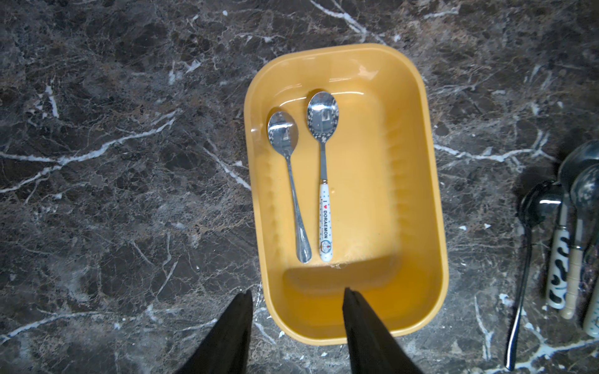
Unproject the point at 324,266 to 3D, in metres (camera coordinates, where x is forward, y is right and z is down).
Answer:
(0.245, 0.035, 0.092)

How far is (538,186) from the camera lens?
0.781 ft

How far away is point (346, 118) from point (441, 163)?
0.126 metres

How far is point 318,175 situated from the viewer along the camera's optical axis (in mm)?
247

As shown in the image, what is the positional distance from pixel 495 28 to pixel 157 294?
0.508 m

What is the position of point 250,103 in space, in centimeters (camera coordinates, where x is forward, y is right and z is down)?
(18.8, -3.9, -6.6)

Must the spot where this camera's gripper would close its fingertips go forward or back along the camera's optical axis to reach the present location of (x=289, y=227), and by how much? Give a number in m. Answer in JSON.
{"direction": "forward", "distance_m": 0.152}

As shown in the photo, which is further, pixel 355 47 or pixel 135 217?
pixel 135 217

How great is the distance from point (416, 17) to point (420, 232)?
240mm

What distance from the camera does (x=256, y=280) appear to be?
0.821ft

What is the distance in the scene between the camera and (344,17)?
257 mm

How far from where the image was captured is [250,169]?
187 mm

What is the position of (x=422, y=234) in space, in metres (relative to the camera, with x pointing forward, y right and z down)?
(0.206, 0.126, 0.049)

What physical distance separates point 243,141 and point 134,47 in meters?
0.173

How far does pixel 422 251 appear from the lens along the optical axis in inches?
8.20

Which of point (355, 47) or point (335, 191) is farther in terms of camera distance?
point (335, 191)

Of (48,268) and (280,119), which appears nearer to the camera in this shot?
(280,119)

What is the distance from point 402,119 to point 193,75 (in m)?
0.247

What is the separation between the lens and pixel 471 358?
247 millimetres

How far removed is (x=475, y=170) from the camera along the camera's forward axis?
0.252 meters

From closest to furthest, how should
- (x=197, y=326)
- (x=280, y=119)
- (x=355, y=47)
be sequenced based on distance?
(x=355, y=47) → (x=280, y=119) → (x=197, y=326)

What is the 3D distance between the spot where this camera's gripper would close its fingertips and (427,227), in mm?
162

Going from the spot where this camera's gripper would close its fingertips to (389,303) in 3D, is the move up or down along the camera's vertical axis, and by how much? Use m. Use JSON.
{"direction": "down", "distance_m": 0.065}

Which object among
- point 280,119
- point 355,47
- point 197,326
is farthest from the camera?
point 197,326

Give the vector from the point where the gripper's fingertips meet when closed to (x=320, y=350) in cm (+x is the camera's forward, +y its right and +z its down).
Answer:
(15.3, 3.1, 13.7)

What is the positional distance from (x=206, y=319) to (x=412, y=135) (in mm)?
298

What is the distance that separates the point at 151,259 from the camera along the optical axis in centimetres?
25.2
